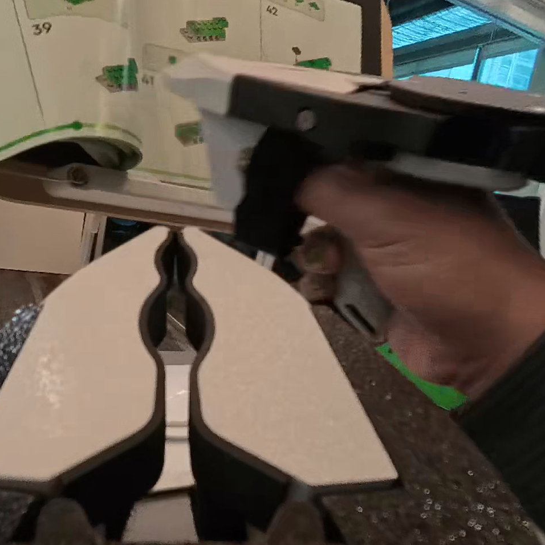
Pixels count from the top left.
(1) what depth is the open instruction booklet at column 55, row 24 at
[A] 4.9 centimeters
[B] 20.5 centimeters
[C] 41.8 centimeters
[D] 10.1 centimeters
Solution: B
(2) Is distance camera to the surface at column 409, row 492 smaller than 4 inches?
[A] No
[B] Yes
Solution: B
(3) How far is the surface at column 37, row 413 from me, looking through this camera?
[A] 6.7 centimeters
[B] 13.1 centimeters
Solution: A
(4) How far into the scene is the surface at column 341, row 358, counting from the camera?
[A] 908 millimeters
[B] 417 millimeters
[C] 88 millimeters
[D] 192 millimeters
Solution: C
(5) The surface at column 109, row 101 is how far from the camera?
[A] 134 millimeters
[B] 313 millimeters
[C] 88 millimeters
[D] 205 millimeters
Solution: D
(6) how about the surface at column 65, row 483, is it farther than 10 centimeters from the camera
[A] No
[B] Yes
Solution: A
